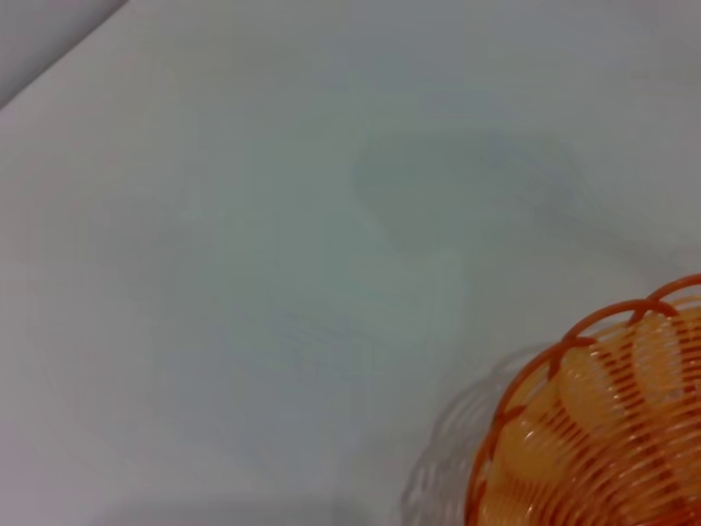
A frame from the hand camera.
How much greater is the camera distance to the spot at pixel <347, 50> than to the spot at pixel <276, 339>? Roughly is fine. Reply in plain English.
0.08m farther.
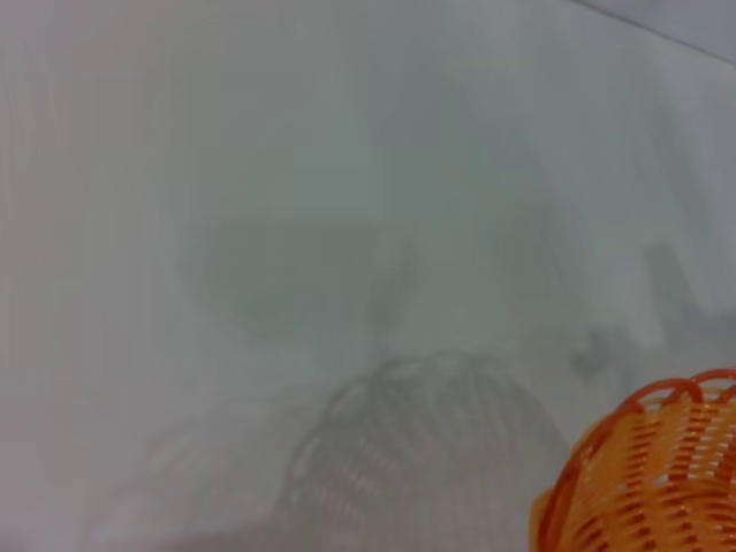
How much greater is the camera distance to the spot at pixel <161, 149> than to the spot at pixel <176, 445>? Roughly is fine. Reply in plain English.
0.04m farther.
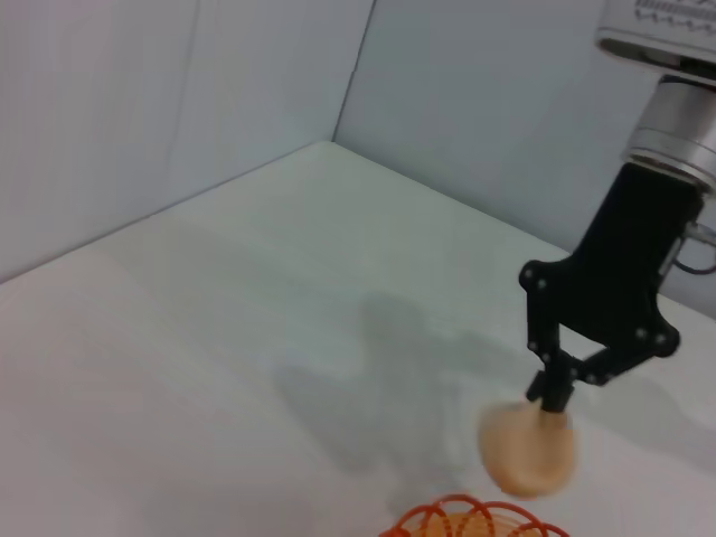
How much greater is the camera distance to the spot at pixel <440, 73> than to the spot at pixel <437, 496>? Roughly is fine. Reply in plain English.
0.42m farther.
